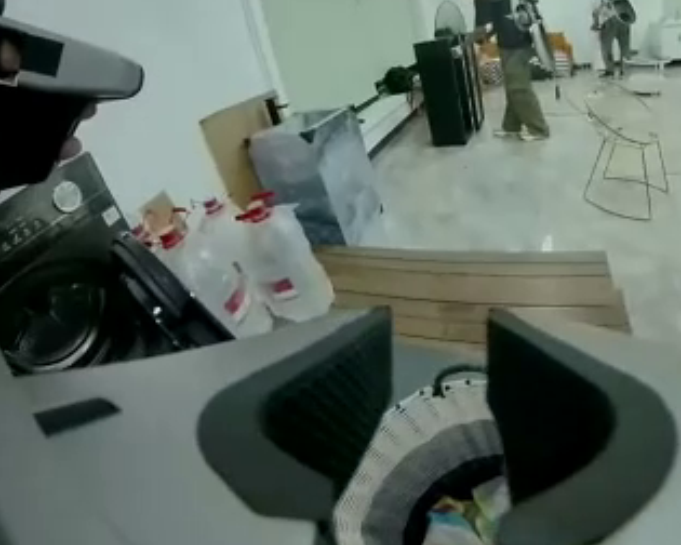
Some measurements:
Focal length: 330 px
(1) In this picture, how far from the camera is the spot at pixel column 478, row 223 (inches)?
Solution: 75.1 in.
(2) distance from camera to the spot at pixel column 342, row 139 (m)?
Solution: 1.874 m.
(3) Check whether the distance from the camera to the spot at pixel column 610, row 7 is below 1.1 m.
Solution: No.
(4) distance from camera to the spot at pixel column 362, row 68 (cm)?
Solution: 321.6 cm.
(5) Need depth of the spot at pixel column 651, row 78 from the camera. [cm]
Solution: 246.6 cm.
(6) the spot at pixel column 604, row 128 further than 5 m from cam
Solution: No.
